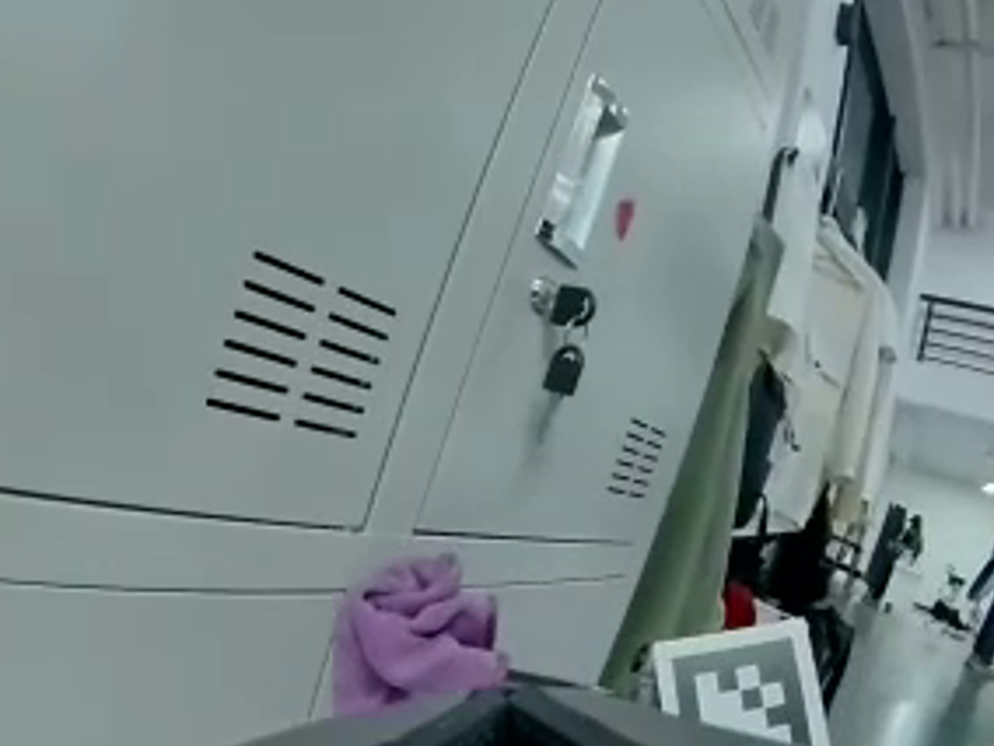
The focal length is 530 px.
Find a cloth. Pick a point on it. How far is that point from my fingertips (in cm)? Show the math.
Where the fingertips would meet: at (540, 677), depth ≈ 11.0 cm
Cloth: at (421, 625), depth ≈ 23.1 cm
Forward = object depth − fingertip depth = 23.1 − 11.0 = 12.1 cm
Right of the fingertips ≈ -4.6 cm
Down from the fingertips ≈ 3.4 cm
Total distance = √(forward² + right² + down²) = √(12.1² + (-4.6)² + 3.4²) = 13.4 cm
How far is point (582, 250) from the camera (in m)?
0.304
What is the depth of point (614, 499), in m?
0.410
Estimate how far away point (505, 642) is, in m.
0.355
